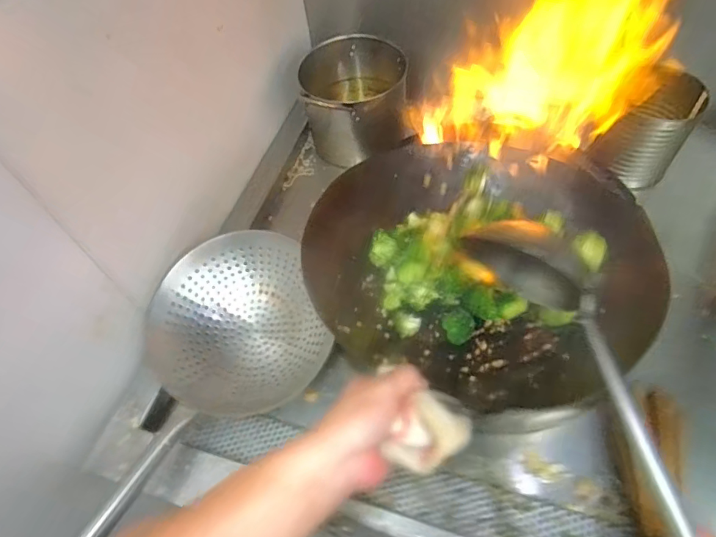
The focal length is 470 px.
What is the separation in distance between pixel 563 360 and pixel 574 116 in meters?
0.34

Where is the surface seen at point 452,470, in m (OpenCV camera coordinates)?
(0.134, 0.285, 0.659)

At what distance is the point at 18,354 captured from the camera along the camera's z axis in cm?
58.0

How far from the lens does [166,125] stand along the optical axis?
2.355 feet

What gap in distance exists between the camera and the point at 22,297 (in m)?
0.56

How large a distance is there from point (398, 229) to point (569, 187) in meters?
0.25

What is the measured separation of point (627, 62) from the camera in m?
0.58

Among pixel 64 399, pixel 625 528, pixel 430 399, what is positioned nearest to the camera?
pixel 430 399

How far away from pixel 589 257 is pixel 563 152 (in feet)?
0.68

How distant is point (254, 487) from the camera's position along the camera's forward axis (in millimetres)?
347

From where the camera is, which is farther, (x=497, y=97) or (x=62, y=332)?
(x=497, y=97)

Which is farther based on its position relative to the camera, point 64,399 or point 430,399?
point 64,399

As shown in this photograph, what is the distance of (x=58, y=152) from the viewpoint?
1.834 ft

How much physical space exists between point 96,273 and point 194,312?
174 millimetres

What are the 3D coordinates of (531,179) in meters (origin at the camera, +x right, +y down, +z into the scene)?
(0.255, -0.131, 0.683)

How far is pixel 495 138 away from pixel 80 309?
2.134 ft

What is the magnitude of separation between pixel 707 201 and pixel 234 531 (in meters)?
0.99

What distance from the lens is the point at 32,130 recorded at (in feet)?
1.70

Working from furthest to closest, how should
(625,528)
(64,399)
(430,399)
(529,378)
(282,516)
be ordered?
(64,399) → (625,528) → (529,378) → (430,399) → (282,516)

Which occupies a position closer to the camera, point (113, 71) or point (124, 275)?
point (113, 71)

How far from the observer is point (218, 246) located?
800mm

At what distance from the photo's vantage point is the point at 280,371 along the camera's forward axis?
0.75 metres

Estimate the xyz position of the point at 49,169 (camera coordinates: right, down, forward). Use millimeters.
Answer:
(-362, -116, 553)
